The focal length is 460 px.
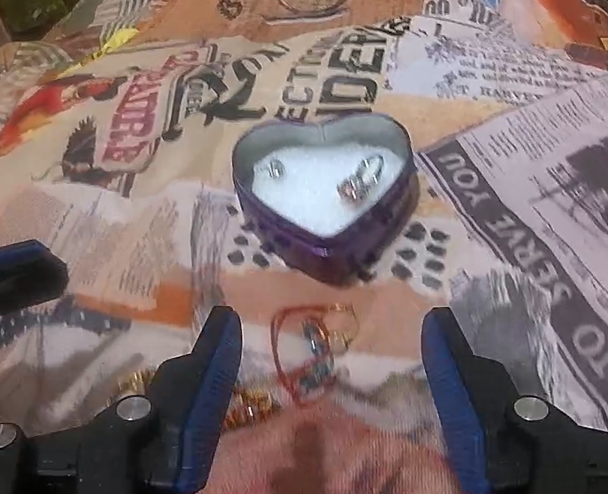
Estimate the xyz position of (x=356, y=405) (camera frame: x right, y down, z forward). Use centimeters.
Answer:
(2.1, 6.6, 18.6)

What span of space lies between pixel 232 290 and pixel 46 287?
95 mm

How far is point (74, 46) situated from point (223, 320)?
1.103m

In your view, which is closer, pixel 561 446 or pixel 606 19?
pixel 561 446

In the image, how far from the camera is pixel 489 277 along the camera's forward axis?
212 mm

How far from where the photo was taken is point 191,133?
0.325 m

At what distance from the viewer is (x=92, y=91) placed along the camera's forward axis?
40.5 cm

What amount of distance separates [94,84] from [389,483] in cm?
43.2

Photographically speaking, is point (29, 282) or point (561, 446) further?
point (29, 282)

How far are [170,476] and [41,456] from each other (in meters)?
0.027

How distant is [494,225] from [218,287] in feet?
0.486

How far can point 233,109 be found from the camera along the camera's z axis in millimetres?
330

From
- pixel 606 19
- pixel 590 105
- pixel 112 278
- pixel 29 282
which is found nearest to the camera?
pixel 29 282

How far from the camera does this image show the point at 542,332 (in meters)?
0.187

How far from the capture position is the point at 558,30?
47.5 centimetres

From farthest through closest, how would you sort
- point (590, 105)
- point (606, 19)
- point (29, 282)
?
1. point (606, 19)
2. point (590, 105)
3. point (29, 282)

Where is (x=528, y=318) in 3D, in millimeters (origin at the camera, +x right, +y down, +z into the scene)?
(102, 35, 194)

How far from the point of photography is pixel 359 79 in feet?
1.065

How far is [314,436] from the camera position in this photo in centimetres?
17.3

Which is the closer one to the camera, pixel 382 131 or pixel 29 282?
pixel 29 282

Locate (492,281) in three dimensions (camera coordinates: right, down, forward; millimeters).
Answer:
(90, 18, 210)

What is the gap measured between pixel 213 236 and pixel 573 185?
21.3 cm

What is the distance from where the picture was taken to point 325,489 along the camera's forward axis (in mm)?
157
